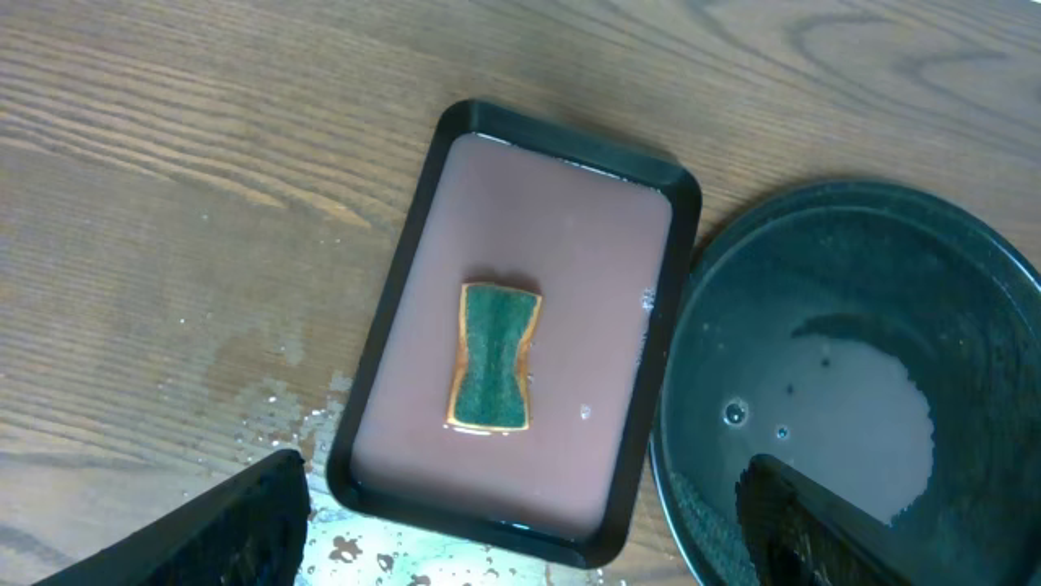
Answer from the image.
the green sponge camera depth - 0.341 m.
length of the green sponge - 0.094 m.
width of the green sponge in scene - 0.043 m.
